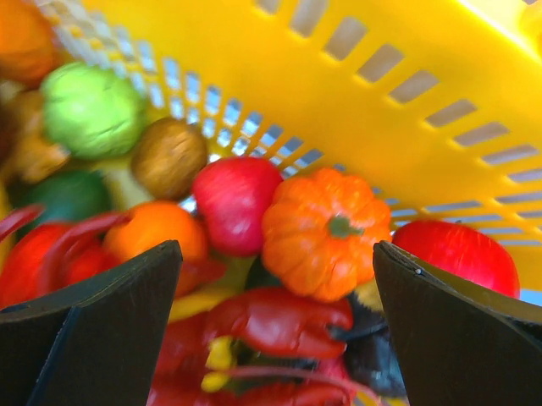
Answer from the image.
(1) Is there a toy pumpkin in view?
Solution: yes
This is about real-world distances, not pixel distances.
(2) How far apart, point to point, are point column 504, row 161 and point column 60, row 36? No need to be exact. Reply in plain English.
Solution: Straight-line distance, point column 504, row 161 to point column 60, row 36: 0.28 metres.
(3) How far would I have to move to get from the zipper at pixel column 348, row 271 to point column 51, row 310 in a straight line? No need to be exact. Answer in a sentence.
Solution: I can't spot any zipper.
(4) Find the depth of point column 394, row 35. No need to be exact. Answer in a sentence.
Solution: Looking through the camera, point column 394, row 35 is about 0.11 metres away.
